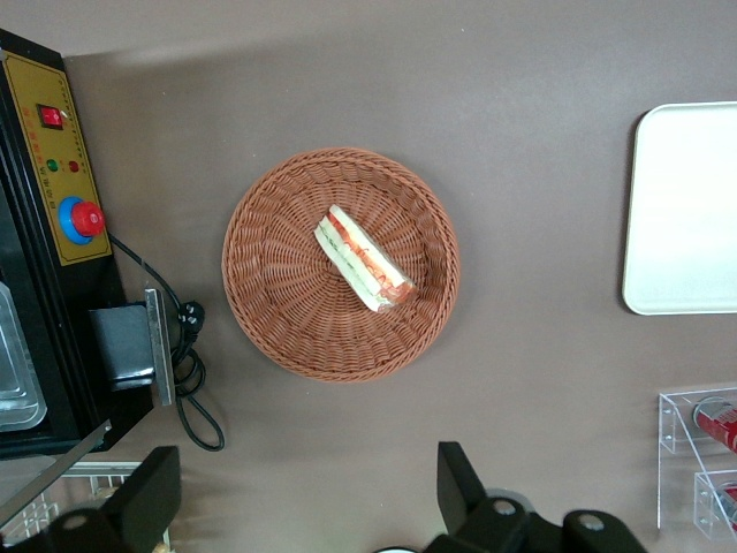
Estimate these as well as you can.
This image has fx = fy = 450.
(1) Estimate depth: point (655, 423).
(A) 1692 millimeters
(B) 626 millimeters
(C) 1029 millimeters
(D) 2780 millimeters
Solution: (B)
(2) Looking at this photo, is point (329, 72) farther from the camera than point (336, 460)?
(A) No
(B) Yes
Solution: (A)
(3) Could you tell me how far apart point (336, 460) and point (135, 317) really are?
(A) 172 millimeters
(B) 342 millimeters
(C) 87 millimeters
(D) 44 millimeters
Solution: (B)
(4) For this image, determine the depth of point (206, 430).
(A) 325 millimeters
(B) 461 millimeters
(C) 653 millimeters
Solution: (C)
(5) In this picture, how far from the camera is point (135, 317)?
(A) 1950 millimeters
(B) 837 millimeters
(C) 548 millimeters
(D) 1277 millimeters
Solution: (C)
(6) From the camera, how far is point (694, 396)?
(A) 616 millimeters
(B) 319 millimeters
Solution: (A)
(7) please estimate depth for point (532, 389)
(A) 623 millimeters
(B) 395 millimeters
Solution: (A)
